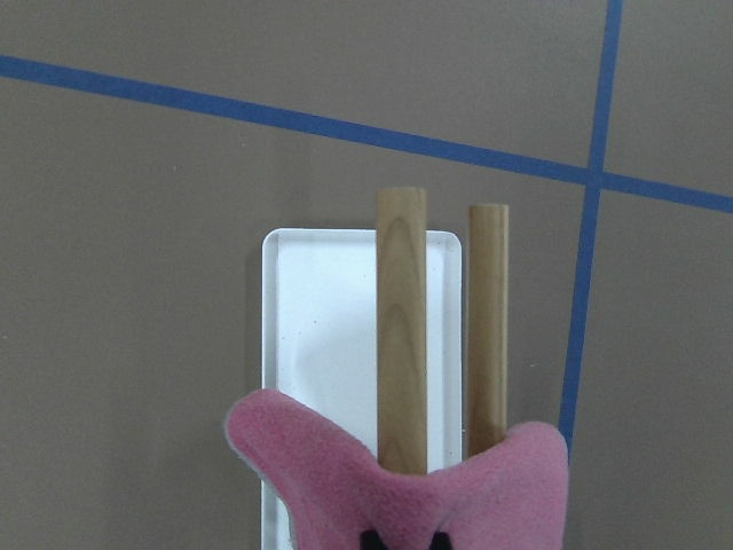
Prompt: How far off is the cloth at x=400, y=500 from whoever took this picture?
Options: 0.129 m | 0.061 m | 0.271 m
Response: 0.129 m

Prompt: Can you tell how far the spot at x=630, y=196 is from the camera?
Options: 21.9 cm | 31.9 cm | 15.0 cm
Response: 31.9 cm

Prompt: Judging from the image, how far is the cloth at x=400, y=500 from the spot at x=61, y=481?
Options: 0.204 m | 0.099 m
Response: 0.204 m

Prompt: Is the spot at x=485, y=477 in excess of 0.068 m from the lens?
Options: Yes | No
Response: Yes

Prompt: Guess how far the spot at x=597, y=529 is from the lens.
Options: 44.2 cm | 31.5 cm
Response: 31.5 cm

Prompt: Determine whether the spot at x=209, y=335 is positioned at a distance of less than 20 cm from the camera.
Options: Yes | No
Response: No

